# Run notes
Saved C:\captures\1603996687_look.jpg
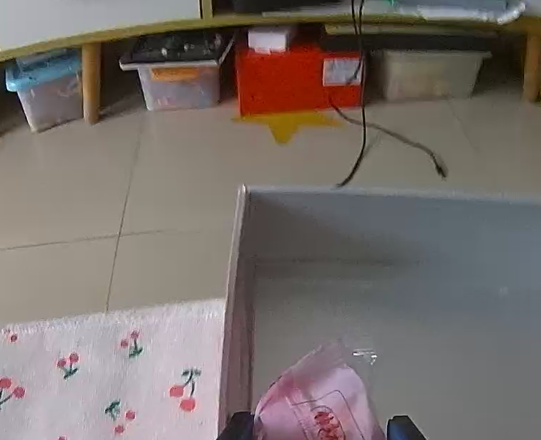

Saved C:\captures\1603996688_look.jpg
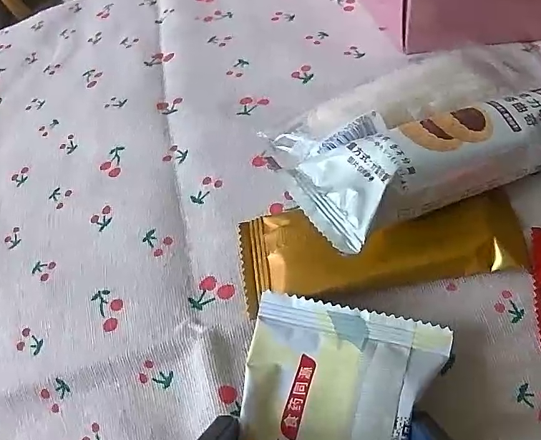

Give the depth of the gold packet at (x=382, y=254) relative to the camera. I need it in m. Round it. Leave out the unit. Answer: 0.18
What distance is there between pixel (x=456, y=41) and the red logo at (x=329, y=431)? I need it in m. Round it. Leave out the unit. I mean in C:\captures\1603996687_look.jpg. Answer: 0.92
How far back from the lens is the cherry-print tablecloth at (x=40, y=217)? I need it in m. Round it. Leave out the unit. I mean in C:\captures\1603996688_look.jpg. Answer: 0.24
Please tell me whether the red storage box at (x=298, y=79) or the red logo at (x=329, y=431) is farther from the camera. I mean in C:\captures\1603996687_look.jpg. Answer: red storage box
